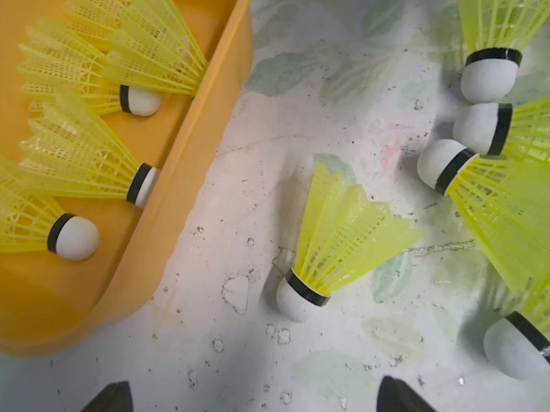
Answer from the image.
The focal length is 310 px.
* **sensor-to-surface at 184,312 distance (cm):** 19.1
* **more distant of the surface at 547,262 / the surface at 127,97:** surface at 127,97
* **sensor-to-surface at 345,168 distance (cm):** 20.2
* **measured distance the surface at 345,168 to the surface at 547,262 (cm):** 10.8
